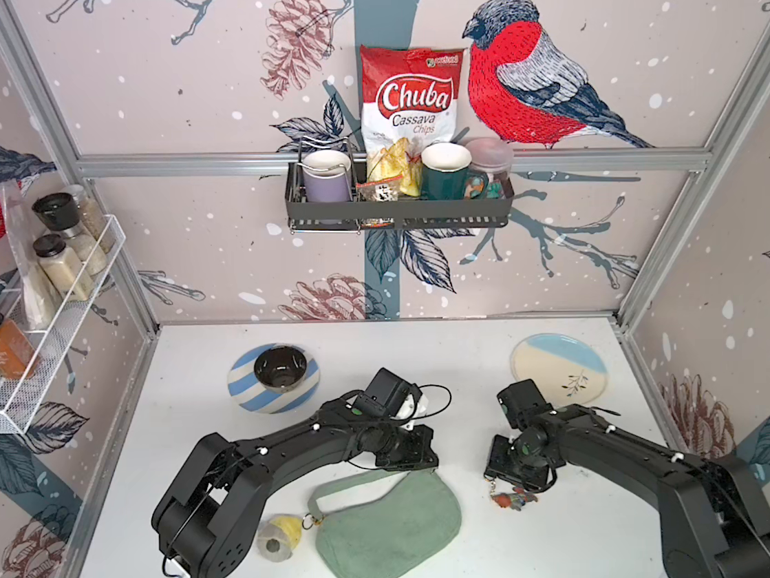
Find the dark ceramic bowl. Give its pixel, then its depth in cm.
(270, 363), 107.4 cm
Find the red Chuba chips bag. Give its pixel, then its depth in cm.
(412, 94), 79.6 cm
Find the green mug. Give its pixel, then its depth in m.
(448, 171), 0.812 m
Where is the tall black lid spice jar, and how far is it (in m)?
(61, 213), 0.794 m
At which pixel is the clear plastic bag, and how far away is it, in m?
(20, 192), 0.840 m
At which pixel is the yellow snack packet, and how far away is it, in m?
(402, 158), 0.845 m
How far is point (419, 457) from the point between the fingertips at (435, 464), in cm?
11.3
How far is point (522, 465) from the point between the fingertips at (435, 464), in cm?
15.8
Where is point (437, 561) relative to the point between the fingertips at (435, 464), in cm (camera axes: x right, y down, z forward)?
-0.1, 16.3, -2.1
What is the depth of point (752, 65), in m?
0.828
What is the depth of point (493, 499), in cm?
92.4
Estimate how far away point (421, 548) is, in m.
0.870
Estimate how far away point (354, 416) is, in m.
0.697
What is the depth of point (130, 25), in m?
0.788
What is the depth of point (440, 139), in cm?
87.9
